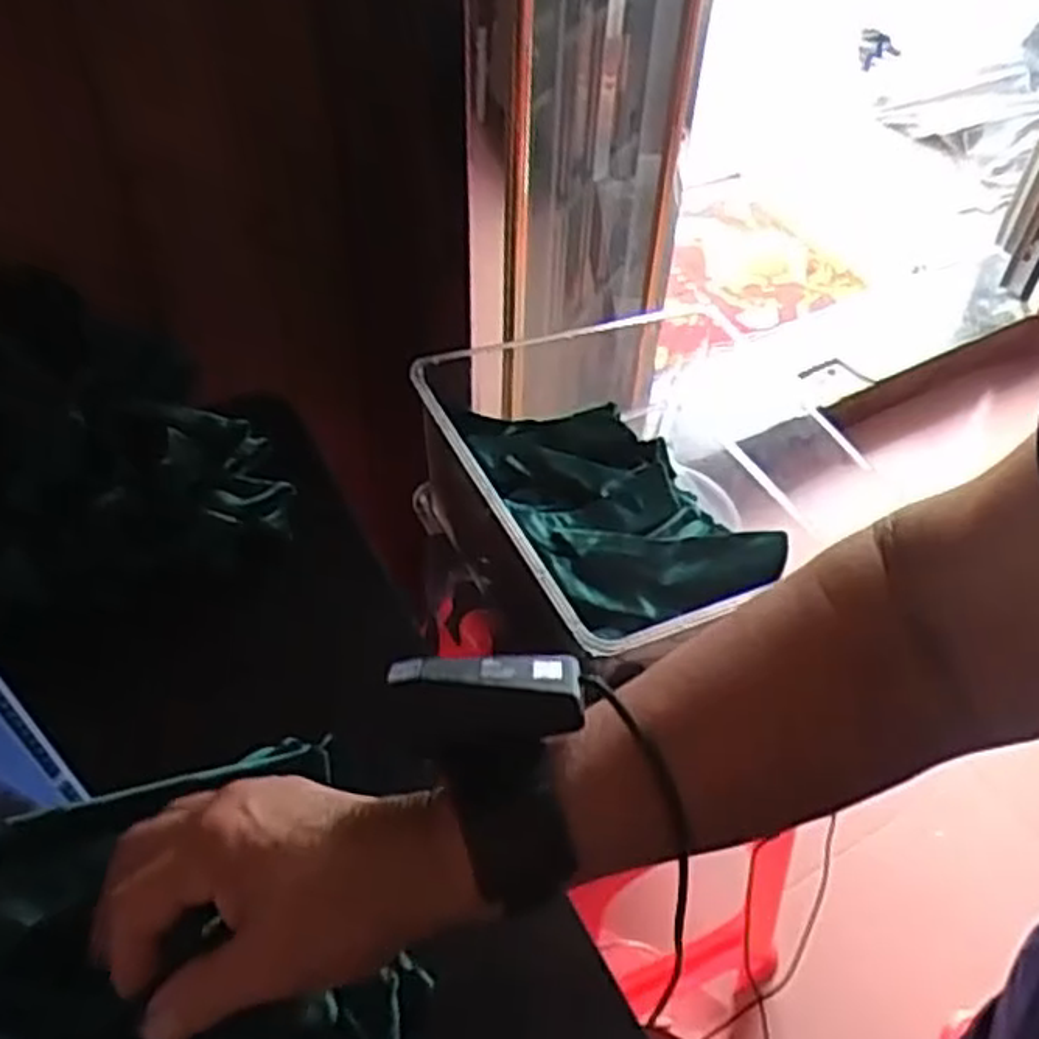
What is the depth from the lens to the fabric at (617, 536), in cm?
76.2
